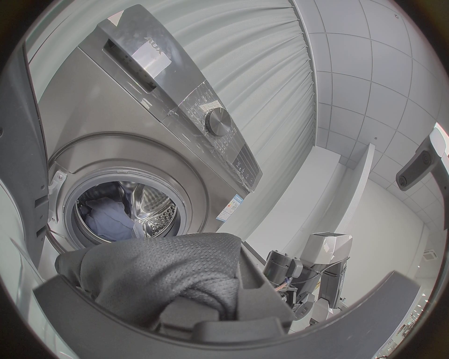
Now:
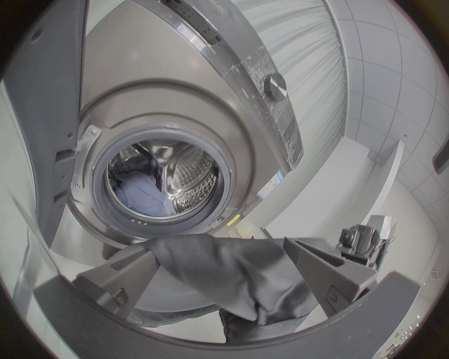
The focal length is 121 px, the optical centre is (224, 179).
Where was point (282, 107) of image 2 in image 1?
[228, 139]
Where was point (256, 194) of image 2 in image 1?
[216, 218]
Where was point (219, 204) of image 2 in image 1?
[179, 231]
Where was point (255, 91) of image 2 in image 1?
[195, 130]
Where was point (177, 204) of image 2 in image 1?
[148, 227]
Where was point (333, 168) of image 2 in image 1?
[306, 177]
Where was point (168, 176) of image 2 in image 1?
[136, 200]
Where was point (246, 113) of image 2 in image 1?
[190, 151]
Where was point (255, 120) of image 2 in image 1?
[201, 156]
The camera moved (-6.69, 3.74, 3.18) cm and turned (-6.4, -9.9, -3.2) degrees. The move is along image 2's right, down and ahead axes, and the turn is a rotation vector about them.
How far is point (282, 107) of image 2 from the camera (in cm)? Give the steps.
In image 1: (228, 139)
Lens distortion: too large to triangulate
Estimated depth ~ 23.6 cm
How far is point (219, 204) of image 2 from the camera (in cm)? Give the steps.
In image 1: (179, 231)
Lens distortion: too large to triangulate
Estimated depth ~ 33.7 cm
